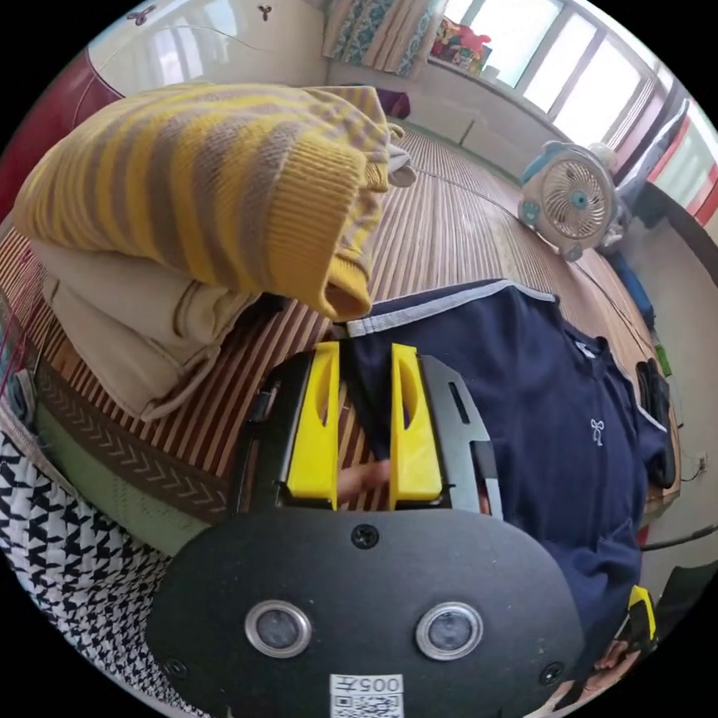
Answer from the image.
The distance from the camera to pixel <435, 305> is 22.4 cm.
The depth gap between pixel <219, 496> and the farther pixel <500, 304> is 12.0 cm.
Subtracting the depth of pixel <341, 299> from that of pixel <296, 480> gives -8.0 cm.
